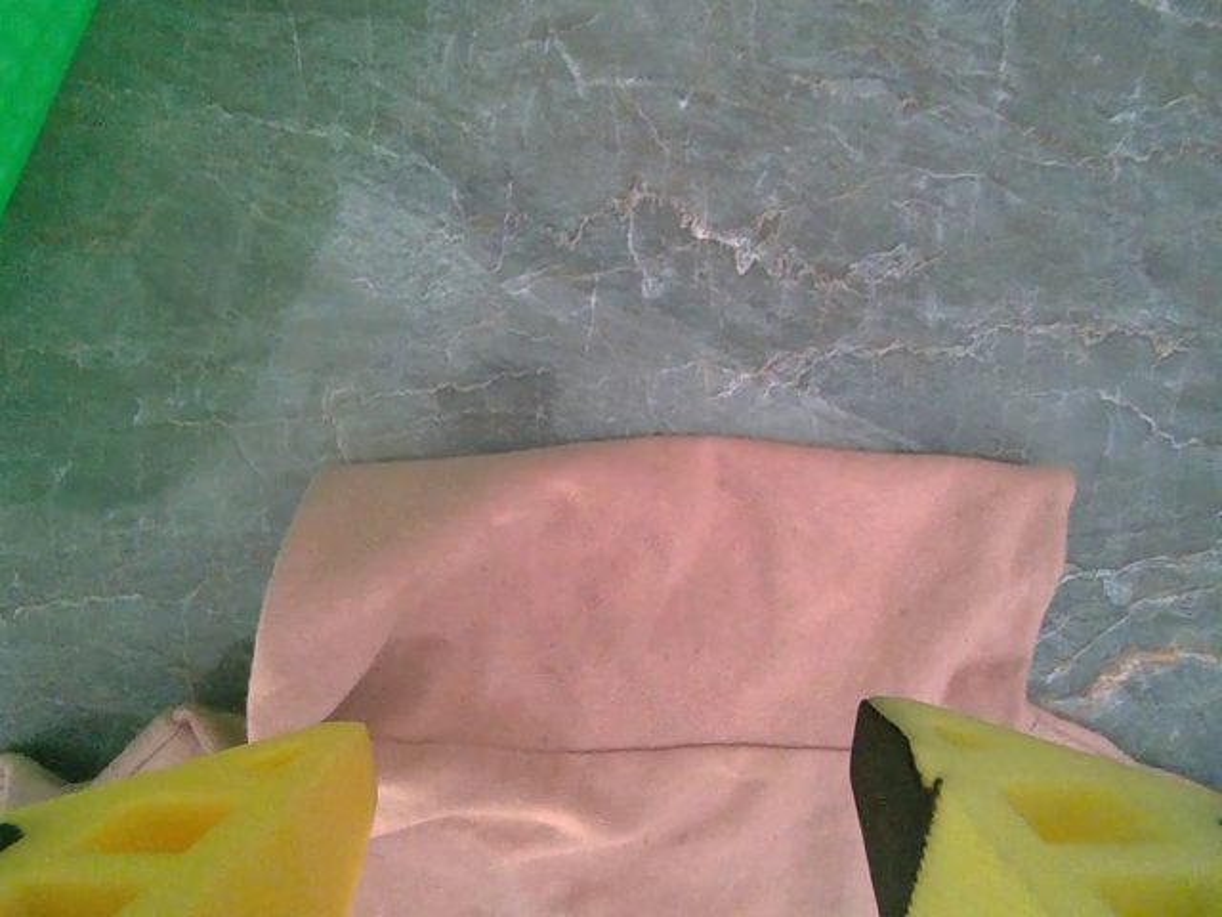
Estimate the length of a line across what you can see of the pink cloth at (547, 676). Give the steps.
True size ≈ 20.3 cm
Endpoints: (252, 678), (1026, 675)
Size in the image = √((1026 − 252)² + (678 − 675)²) = 774 px
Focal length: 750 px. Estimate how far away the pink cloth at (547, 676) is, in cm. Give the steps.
Depth = focal length × true size / size in the image = 750 × 20.3 / 774 = 19.7 cm
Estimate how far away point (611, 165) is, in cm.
18.5
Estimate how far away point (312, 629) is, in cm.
16.8
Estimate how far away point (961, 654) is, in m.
0.208
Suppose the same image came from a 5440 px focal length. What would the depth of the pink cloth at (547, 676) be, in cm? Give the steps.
Depth = focal length × true size / size in the image = 5440 × 20.3 / 774 = 142.7 cm
